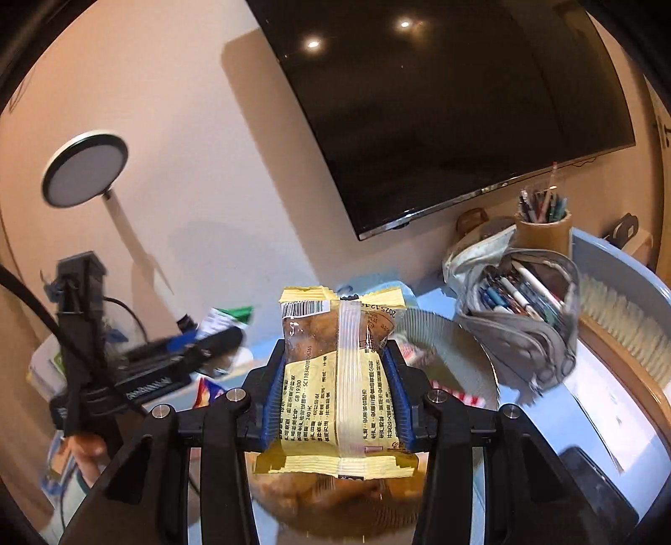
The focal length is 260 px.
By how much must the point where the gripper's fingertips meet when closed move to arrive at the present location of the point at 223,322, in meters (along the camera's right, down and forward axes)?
(-0.095, 0.000, 0.076)

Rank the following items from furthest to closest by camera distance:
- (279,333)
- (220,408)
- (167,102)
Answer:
(279,333), (167,102), (220,408)

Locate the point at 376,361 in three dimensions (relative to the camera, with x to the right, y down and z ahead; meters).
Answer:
(0.017, 0.032, 0.098)

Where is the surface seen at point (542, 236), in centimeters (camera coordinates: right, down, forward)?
(27.8, -5.8, 25.4)

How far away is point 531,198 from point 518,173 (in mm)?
62

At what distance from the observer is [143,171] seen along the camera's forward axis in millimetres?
355

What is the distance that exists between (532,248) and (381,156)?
23.4 centimetres

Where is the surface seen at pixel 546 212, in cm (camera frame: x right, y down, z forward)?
(29.1, -9.2, 25.4)

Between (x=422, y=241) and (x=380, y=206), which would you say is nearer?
(x=380, y=206)

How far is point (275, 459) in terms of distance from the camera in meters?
0.07

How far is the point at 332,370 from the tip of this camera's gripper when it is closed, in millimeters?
34

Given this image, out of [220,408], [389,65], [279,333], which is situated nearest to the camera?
[220,408]

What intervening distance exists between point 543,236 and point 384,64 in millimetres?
305

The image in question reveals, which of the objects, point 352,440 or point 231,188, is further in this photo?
point 231,188

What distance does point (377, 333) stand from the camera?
107mm

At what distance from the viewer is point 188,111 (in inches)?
12.72

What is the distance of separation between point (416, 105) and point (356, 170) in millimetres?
124

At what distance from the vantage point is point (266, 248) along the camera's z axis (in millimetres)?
445

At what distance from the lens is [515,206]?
40.2cm

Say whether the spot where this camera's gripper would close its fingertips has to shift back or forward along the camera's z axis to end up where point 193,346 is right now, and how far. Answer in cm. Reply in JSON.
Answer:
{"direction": "forward", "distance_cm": 2.8}

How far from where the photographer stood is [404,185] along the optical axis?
1.016 feet

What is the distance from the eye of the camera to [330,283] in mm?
482

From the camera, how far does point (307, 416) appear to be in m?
0.08

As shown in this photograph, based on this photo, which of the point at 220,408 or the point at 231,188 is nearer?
the point at 220,408

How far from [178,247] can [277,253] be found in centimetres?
20.1

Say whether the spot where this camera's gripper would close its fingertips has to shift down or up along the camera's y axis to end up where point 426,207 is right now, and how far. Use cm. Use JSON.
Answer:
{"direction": "up", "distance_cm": 13.5}

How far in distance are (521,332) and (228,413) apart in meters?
0.26
